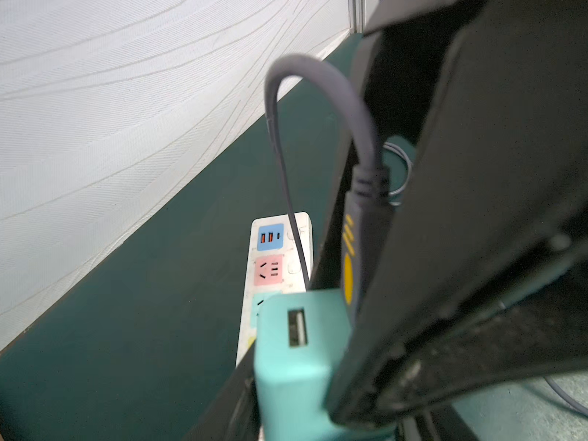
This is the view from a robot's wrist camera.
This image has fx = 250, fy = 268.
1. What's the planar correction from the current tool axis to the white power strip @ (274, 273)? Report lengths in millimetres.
Left: 51 millimetres, down: 102 millimetres
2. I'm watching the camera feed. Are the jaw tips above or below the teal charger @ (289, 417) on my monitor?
Above
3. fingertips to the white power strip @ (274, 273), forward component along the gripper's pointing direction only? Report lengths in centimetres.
~16.7 centimetres
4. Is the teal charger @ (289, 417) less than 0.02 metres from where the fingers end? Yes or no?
No
